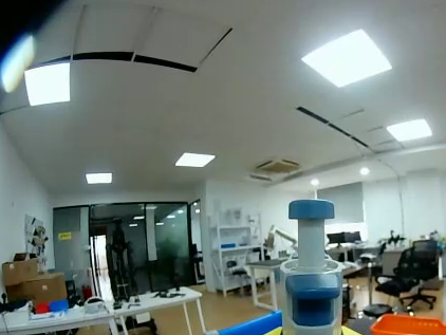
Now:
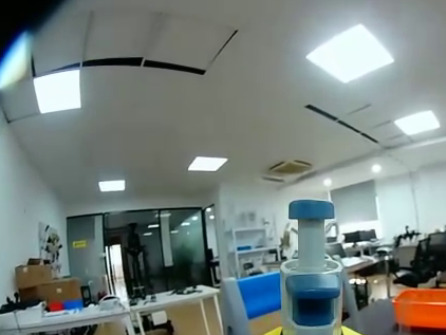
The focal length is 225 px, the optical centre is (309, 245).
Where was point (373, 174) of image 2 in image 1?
[361, 177]
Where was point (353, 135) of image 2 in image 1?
[343, 139]
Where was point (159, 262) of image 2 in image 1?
[143, 255]
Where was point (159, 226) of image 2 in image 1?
[144, 219]
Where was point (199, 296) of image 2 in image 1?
[182, 299]
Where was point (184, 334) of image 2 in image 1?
[167, 334]
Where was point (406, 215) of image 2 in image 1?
[392, 218]
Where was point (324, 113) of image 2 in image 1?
[316, 116]
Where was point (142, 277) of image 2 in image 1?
[126, 274]
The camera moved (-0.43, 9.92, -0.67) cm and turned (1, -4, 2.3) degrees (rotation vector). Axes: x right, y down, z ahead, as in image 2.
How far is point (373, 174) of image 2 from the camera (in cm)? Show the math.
In image 1: (361, 177)
Lens distortion: small
Corrected for the turn = (361, 177) rotated by (-1, 4, -2.3) degrees = (375, 178)
Parallax in y = 178 - 174 = 4 px, too small to triangulate
Estimated depth ~ 531.2 cm
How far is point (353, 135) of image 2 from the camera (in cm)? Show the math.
In image 1: (343, 139)
Lens distortion: too large to triangulate
Estimated depth ~ 326.0 cm
